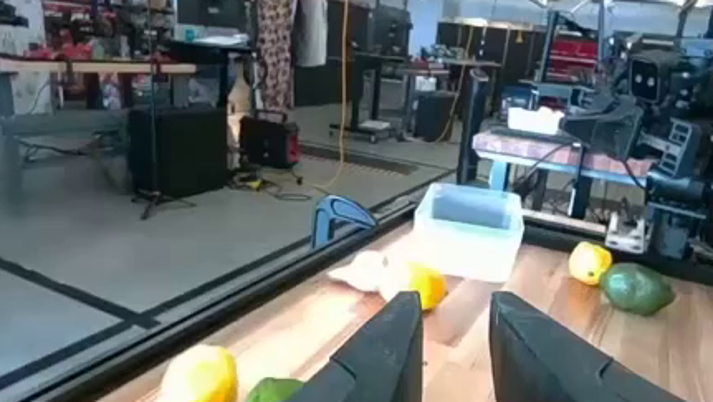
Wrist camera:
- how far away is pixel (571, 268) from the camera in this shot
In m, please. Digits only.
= 0.626
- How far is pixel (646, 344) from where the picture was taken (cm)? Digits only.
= 48.1
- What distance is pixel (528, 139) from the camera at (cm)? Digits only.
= 177.4
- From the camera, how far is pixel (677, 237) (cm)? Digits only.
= 64.5
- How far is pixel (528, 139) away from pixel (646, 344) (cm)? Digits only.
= 137.3
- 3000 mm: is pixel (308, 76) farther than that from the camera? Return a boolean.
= true
